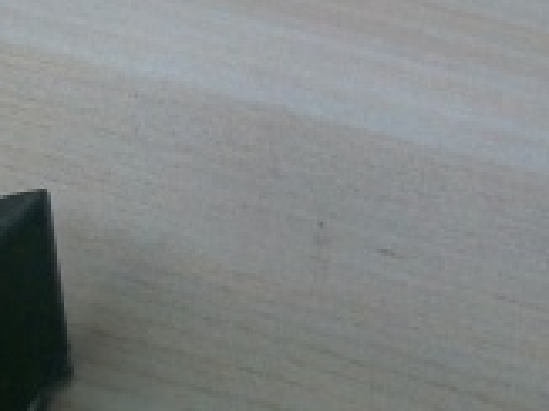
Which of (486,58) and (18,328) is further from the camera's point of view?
(486,58)

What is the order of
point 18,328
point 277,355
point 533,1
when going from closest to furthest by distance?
point 18,328, point 277,355, point 533,1

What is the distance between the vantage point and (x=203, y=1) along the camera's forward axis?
12.3cm

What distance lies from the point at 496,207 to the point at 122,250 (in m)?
0.05

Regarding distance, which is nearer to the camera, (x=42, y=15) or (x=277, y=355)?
(x=277, y=355)

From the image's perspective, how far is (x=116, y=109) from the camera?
11.5 centimetres

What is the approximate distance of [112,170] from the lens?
4.37 inches

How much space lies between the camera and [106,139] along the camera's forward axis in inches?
4.46

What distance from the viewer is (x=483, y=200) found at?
0.10 metres

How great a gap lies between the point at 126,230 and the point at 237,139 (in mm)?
21

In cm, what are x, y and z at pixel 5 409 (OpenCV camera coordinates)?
(-2.6, 2.0, 7.6)

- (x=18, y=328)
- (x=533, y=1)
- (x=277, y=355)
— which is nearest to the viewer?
(x=18, y=328)

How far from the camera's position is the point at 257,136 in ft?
0.36

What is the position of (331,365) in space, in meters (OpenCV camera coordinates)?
(0.008, 0.021, 0.096)

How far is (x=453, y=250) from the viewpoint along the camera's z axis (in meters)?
0.10

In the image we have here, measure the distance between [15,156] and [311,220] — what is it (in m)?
0.05

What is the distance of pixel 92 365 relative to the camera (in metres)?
0.10

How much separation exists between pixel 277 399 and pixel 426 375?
19mm

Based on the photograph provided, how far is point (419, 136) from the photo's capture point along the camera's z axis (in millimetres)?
109

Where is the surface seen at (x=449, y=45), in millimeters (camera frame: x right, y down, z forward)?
(28, -26, 115)

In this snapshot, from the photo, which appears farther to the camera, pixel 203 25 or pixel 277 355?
pixel 203 25
